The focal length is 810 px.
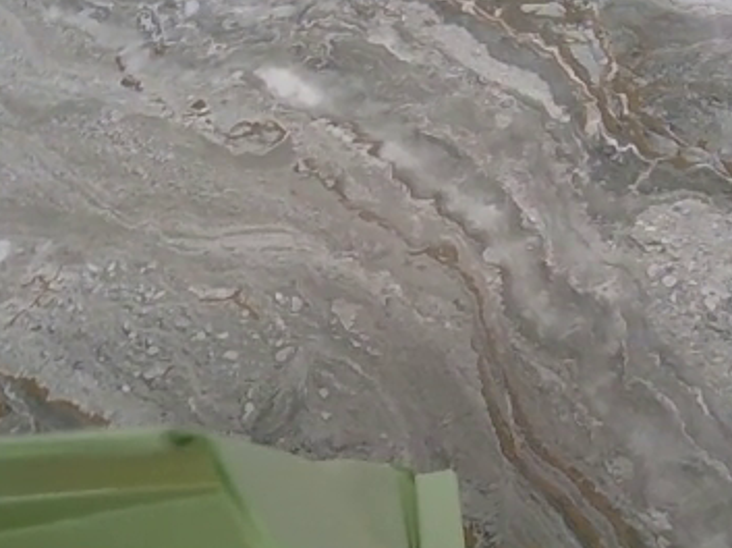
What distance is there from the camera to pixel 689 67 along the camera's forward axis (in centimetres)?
26.6

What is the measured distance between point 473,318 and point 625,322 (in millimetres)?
42

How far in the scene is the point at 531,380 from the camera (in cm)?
21.2

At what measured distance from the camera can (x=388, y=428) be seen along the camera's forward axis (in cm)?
21.3

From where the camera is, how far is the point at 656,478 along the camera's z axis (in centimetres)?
18.9

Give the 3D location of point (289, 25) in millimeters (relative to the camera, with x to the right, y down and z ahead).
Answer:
(-29, -95, 322)

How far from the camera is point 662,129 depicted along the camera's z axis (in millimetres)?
253

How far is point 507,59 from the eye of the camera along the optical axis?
0.939 feet

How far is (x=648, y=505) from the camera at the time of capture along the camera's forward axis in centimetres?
18.6

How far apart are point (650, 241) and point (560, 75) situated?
0.076 meters

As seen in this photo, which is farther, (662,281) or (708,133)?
(708,133)

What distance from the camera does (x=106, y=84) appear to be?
32.3 cm

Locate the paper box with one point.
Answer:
(27,542)

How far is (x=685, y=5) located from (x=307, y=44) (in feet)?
0.456

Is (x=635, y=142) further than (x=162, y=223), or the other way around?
(x=162, y=223)

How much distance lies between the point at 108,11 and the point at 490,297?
0.717 feet

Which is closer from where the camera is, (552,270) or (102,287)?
(552,270)

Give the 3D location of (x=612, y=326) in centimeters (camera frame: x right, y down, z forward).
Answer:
(6.8, 1.4, 21.6)
